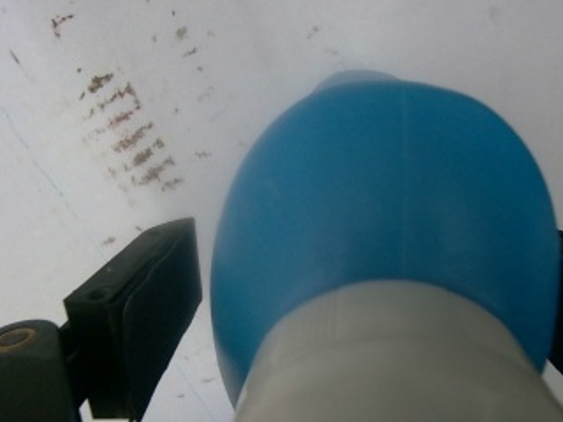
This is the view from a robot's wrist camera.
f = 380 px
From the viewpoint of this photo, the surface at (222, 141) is 22 cm away.
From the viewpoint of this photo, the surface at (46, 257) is 26 cm away.
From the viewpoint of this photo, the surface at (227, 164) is 22 cm away.
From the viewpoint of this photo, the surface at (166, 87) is 21 cm away.
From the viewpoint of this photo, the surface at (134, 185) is 23 cm away.
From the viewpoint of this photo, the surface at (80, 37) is 21 cm away.
